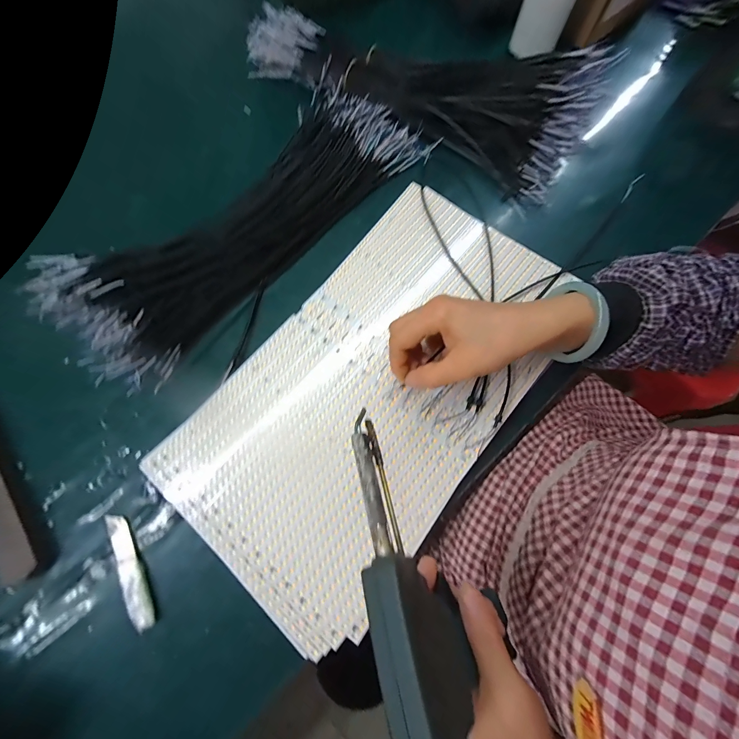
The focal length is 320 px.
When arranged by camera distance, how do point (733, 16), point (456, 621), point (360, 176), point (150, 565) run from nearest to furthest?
point (456, 621)
point (150, 565)
point (360, 176)
point (733, 16)

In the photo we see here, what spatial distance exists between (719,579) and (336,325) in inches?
12.36

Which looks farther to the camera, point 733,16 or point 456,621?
point 733,16

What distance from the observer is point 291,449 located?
30.9 cm

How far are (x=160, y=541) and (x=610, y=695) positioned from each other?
362 mm

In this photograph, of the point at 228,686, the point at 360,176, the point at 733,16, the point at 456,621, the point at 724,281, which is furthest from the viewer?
the point at 228,686

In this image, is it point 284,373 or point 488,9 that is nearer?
point 284,373

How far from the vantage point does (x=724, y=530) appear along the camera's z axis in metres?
0.15

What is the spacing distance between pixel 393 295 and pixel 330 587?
11.36 inches

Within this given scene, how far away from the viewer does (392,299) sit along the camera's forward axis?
1.156ft

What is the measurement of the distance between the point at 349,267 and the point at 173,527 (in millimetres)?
328

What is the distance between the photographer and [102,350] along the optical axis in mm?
311

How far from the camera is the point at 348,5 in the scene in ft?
1.67

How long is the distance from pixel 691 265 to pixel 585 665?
0.31 m

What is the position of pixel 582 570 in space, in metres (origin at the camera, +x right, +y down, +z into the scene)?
(0.136, 0.128, 0.204)

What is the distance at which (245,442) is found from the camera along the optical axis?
1.016 ft

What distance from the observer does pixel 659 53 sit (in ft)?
1.72

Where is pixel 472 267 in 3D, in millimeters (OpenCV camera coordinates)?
(116, -115, 360)

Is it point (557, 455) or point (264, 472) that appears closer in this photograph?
point (264, 472)

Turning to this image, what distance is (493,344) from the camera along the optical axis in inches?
9.57

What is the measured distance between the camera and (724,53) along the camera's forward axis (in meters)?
0.42

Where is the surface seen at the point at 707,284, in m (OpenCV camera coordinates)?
(0.280, -0.071, 0.265)

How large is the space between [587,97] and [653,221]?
33.1cm
